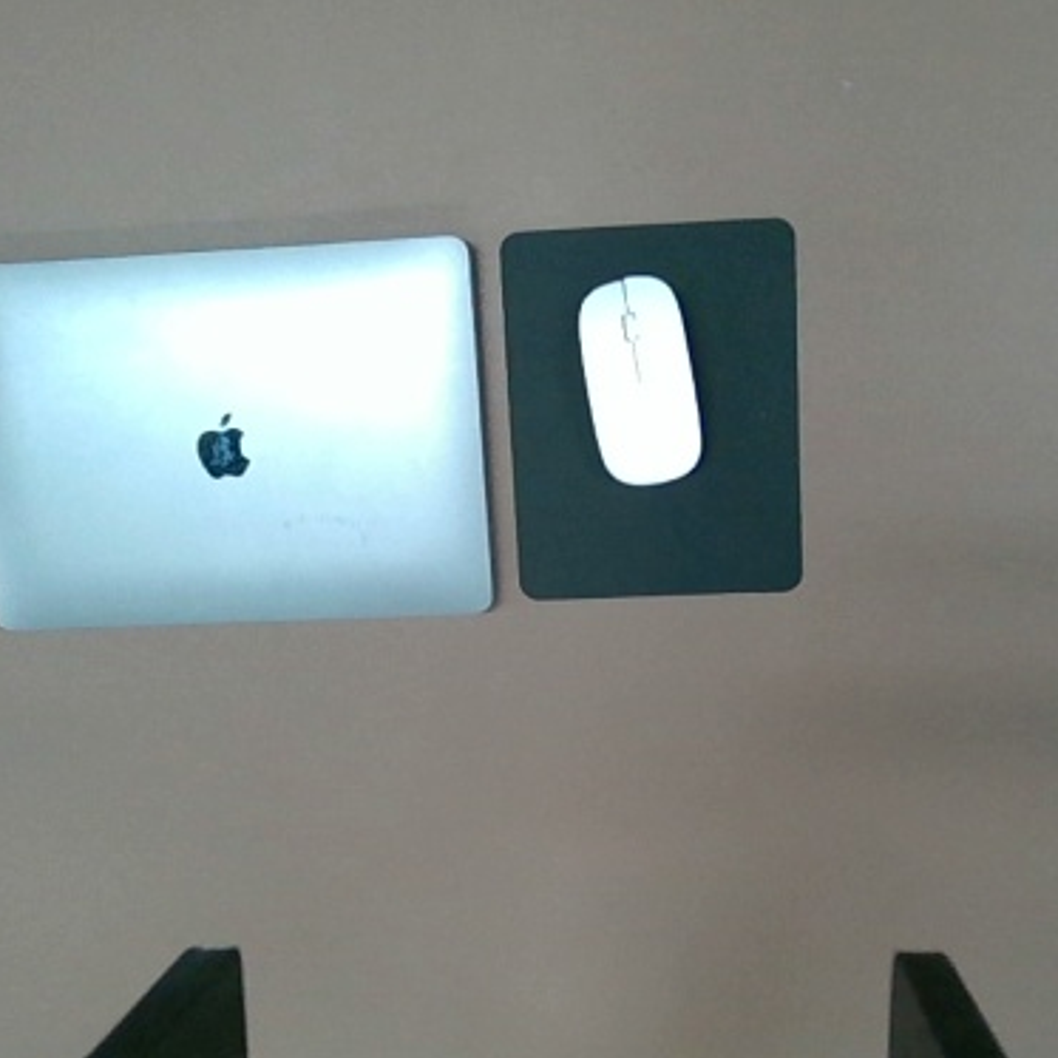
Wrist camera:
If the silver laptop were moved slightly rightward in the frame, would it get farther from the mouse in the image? No
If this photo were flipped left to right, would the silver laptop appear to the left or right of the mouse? Right
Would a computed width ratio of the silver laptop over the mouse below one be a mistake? Yes
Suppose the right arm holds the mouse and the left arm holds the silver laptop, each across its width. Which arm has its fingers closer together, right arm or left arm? Right arm
